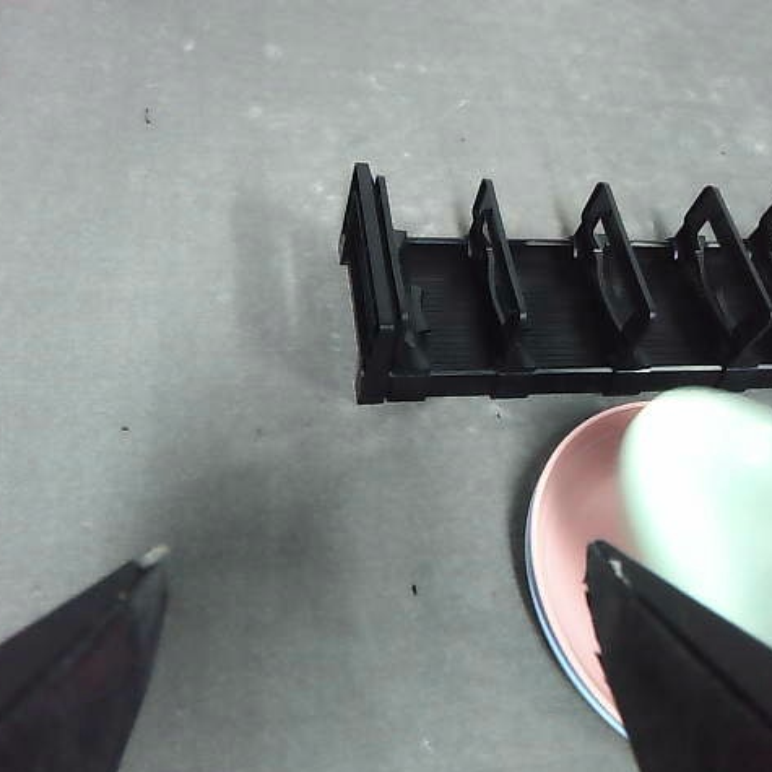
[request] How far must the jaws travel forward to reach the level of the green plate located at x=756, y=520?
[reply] 236 mm
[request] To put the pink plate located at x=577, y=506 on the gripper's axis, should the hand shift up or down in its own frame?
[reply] down
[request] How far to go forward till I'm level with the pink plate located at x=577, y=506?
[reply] 257 mm
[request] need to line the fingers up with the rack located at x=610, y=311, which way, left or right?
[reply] right
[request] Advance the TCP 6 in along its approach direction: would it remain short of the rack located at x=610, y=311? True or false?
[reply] true
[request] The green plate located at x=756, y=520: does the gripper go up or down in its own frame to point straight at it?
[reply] down
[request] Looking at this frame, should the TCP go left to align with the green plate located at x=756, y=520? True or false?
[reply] false
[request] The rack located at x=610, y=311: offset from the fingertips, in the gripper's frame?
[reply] 145 mm right; 45 mm down; 349 mm forward
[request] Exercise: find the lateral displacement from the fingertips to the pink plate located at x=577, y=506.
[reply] 110 mm right
